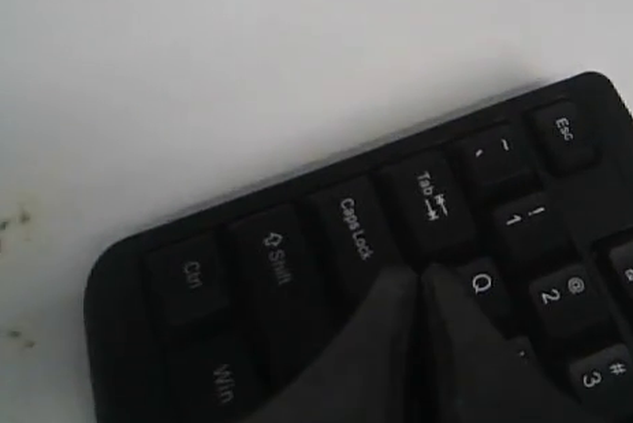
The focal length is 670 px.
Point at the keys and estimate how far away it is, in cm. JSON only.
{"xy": [559, 300], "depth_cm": 15.1}
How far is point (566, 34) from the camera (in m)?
0.21
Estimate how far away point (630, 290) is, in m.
0.15
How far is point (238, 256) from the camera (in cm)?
15.5
